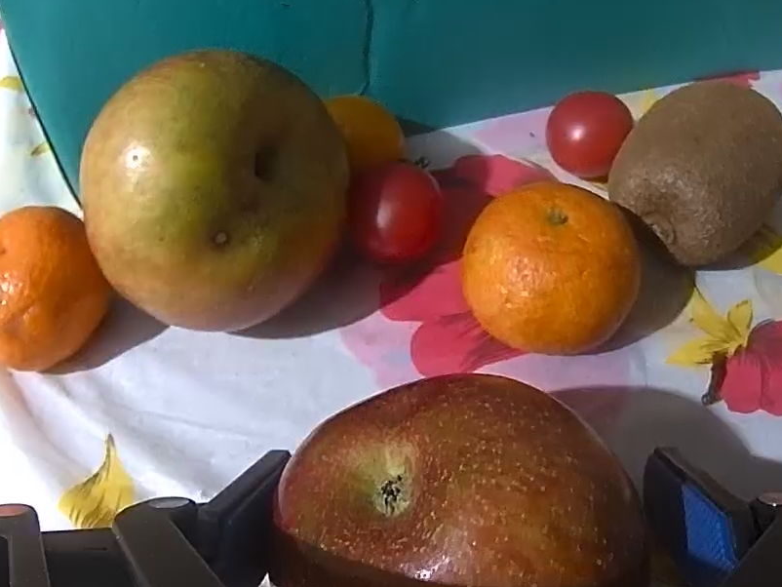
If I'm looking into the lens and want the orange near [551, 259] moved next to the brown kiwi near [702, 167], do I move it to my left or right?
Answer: left
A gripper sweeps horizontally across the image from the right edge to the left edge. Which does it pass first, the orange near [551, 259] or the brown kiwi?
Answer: the brown kiwi
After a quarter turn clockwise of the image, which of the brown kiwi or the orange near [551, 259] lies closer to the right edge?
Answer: the brown kiwi
